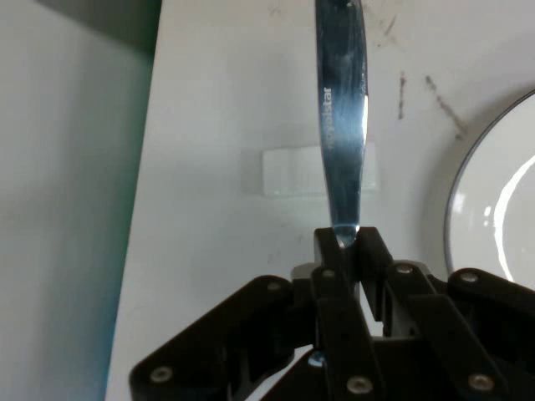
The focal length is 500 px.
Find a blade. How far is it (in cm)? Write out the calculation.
Location: (343, 79)
Endpoints: (320, 123), (366, 122)
Size in pixels = √((366 − 320)² + (123 − 122)²) = 46 px
Actual size ≈ 1.6 cm
Depth = focal length × actual size ÷ size in pixels = 500 × 1.6 ÷ 46 = 17.4 cm
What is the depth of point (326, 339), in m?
0.108
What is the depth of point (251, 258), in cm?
34.6
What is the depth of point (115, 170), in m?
0.571
